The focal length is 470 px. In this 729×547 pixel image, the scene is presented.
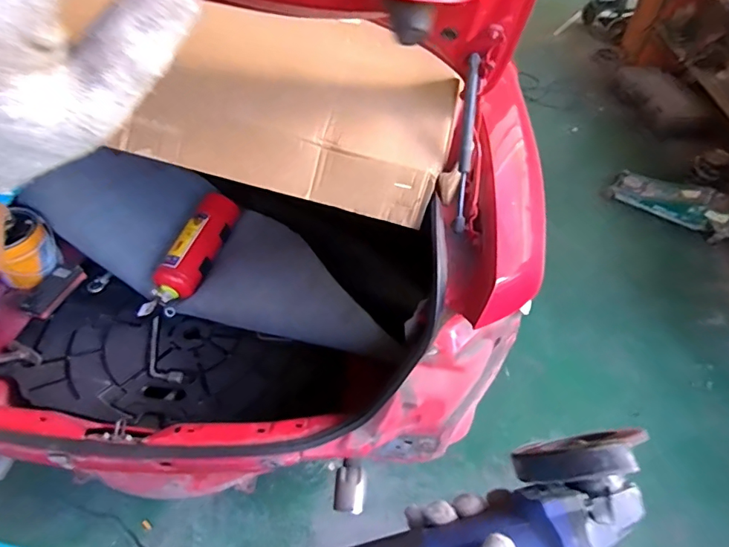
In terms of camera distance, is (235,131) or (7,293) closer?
(235,131)

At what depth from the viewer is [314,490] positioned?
4.736 ft

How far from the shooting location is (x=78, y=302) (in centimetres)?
131.3

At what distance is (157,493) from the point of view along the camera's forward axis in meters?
1.095

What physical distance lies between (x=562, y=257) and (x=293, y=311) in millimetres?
1618

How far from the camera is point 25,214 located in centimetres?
131.7

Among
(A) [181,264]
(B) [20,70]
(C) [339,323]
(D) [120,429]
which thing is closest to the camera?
(B) [20,70]

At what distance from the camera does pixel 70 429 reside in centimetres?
90.2

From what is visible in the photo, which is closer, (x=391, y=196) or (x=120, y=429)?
(x=391, y=196)

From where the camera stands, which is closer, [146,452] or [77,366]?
[146,452]

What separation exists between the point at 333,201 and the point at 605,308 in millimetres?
1711

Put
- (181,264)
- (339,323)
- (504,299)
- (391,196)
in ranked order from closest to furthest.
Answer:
1. (504,299)
2. (391,196)
3. (339,323)
4. (181,264)

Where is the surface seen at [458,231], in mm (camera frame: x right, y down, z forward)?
(161, -72, 816)

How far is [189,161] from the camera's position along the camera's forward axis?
32.08 inches

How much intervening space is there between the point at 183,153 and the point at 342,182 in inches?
10.75

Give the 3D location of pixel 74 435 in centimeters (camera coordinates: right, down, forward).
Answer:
(-54.9, 30.6, 89.8)

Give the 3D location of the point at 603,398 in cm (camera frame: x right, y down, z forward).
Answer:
(87.0, 45.6, 173.1)

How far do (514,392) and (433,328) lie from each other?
1013mm

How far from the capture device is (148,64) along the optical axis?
0.191 m

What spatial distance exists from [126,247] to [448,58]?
1.026m

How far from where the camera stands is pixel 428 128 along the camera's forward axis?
2.737 feet

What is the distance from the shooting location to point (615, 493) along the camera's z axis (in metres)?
0.357

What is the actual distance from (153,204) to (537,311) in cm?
154.9
